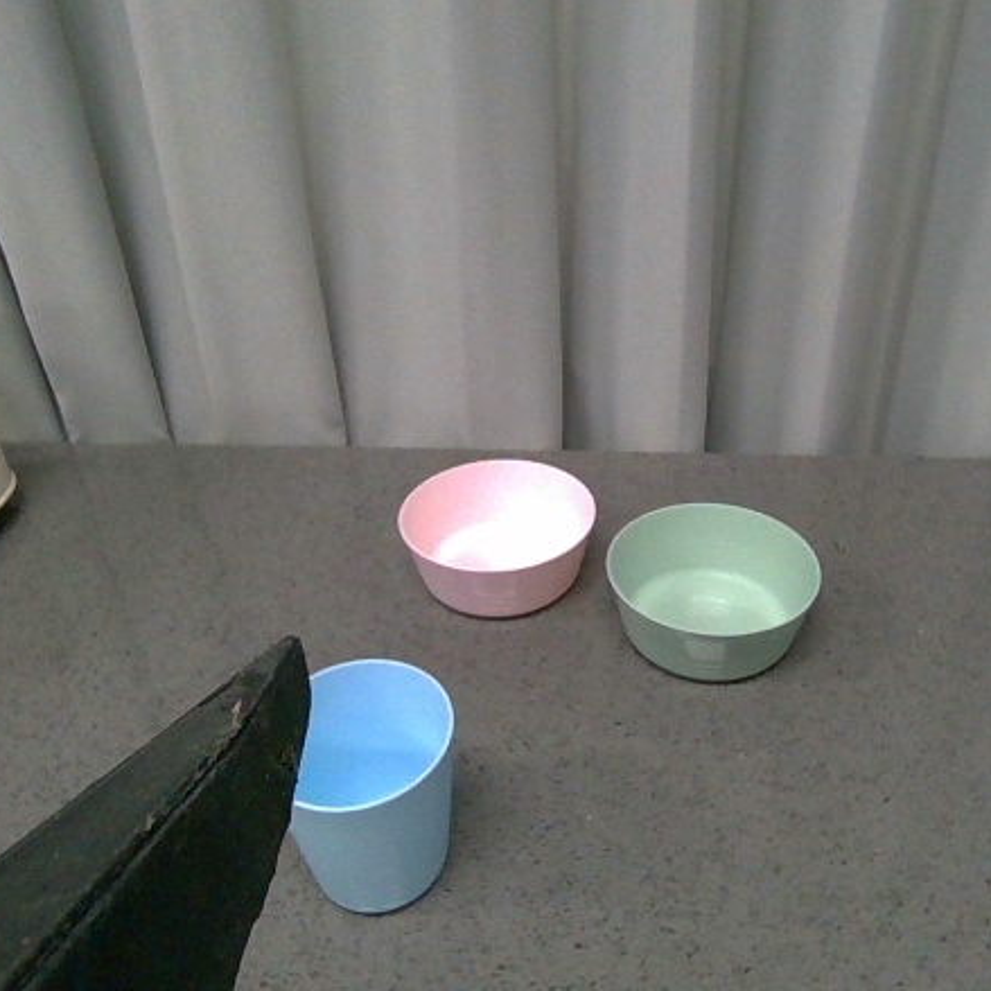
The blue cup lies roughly 13.5 in from the fingertips.
